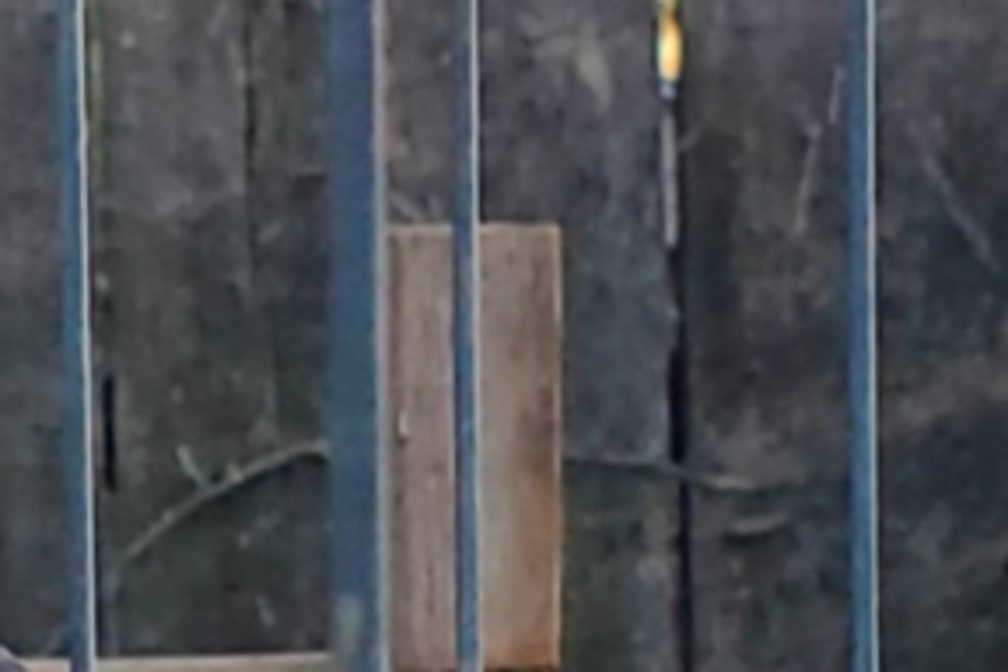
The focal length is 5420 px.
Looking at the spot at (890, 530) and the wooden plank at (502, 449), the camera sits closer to the wooden plank at (502, 449).
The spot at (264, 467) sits 4 feet from the camera.
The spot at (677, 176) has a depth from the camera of 4 feet.
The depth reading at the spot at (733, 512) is 4 feet.
